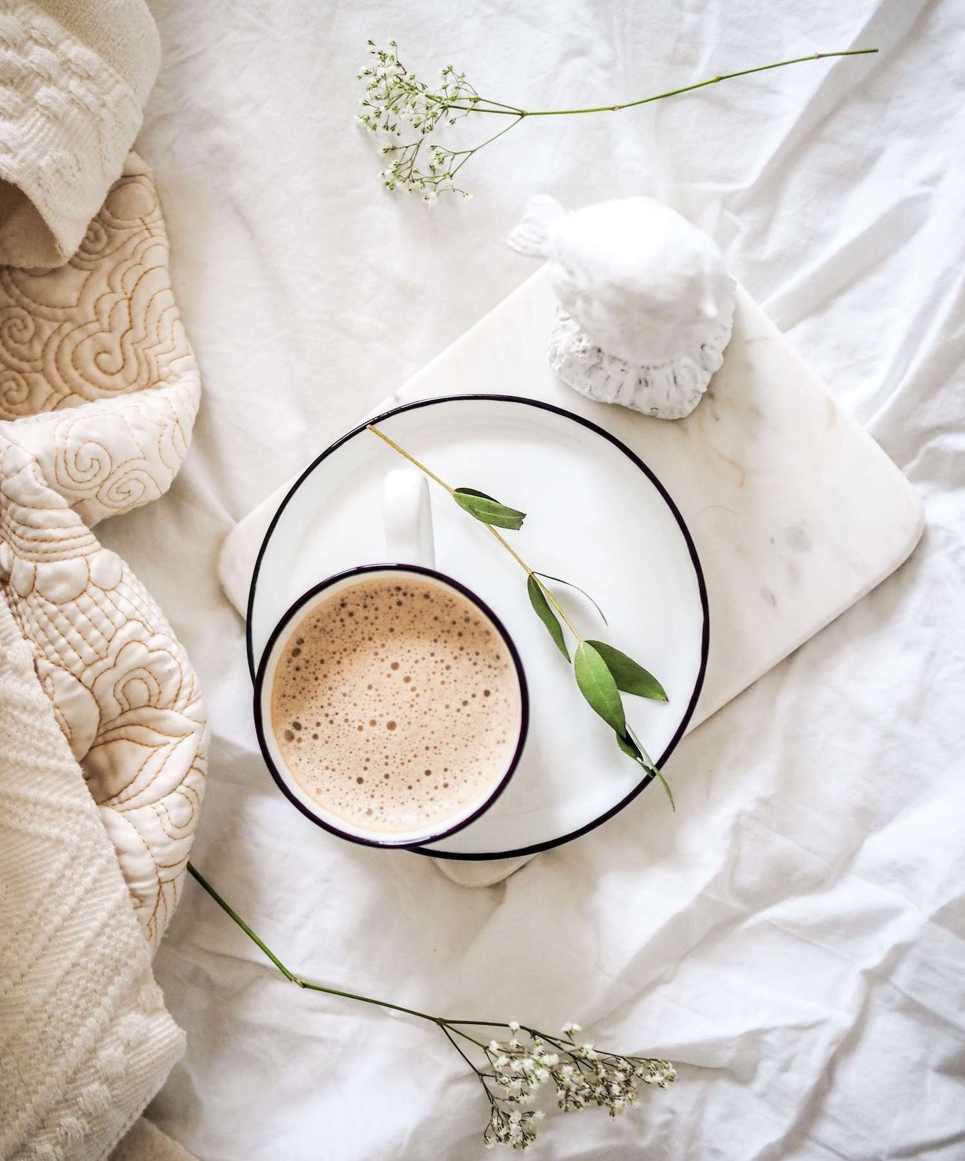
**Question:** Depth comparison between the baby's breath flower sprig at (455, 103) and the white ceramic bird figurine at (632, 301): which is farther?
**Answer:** the baby's breath flower sprig

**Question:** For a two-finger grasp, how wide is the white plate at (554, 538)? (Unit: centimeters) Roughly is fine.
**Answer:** around 17 centimeters

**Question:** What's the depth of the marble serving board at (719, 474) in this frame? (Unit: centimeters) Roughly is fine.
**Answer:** around 44 centimeters

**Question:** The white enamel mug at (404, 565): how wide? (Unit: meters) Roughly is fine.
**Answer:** around 0.08 meters

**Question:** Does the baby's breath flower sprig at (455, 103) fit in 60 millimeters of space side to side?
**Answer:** yep

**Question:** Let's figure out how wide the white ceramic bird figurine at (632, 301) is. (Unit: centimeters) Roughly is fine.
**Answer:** around 6 centimeters

